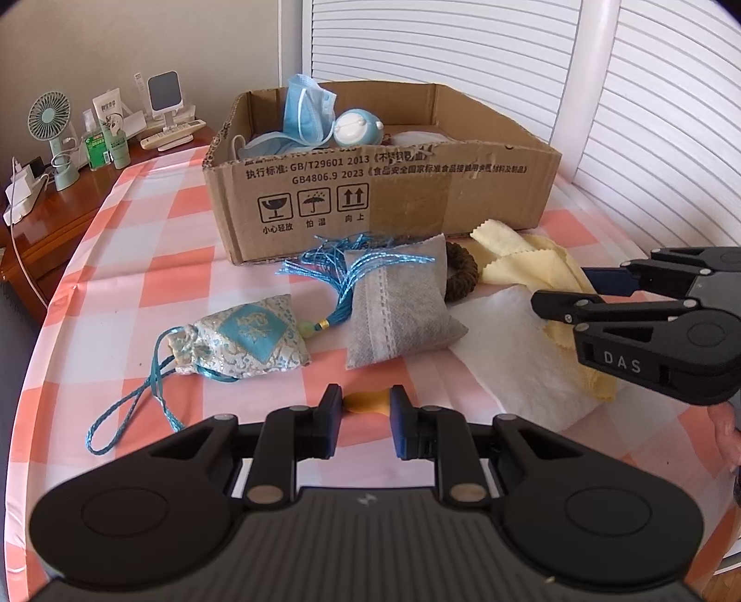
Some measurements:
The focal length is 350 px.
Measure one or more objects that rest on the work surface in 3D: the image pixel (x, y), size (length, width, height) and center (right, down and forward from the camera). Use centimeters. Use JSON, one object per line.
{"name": "gray fabric pouch", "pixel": [400, 310], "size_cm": [7.1, 6.1, 2.9], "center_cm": [1.7, -0.2, 19.2]}

